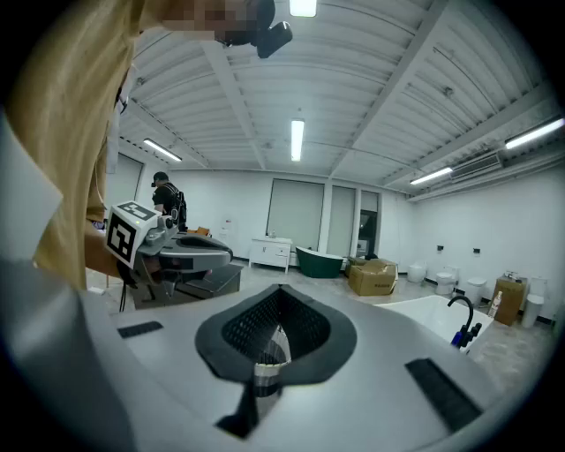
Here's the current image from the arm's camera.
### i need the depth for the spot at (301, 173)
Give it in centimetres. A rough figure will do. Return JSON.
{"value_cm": 365}

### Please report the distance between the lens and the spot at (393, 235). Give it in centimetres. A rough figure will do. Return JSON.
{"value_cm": 353}

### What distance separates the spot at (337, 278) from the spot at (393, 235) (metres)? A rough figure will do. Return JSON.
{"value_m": 2.41}

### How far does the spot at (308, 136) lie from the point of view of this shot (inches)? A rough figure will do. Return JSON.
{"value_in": 90}

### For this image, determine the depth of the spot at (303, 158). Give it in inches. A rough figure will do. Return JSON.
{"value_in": 125}

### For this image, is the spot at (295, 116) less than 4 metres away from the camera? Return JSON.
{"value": true}

